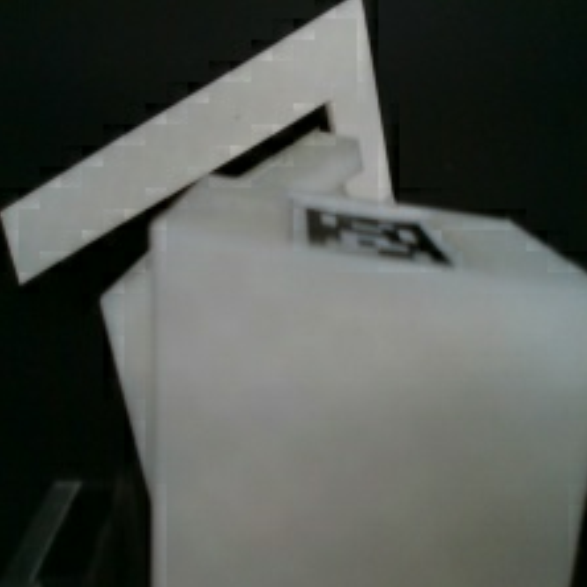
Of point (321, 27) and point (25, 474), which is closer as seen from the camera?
point (321, 27)

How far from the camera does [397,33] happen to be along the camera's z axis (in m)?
0.21

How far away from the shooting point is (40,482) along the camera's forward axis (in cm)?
23.7

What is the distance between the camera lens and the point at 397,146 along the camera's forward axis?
216mm

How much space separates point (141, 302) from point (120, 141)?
118 mm

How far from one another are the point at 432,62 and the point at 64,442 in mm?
228

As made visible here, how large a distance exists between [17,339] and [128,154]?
9.7 centimetres

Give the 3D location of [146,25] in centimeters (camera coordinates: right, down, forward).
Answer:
(-7.3, -7.5, 20.8)

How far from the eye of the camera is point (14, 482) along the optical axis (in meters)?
0.24

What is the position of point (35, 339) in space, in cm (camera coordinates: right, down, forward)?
(-13.8, 1.4, 22.7)

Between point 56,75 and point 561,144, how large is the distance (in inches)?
10.20

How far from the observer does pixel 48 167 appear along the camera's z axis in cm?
21.6

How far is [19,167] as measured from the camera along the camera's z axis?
0.707 ft

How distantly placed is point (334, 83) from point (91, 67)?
122 mm

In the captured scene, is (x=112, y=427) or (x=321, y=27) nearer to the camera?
(x=321, y=27)

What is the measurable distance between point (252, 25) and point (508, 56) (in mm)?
130

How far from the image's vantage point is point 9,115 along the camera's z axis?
21.2cm

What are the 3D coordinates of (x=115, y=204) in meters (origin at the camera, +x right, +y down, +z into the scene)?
(-0.081, -0.023, 0.191)

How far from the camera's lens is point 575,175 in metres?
0.22

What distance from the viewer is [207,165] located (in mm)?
190
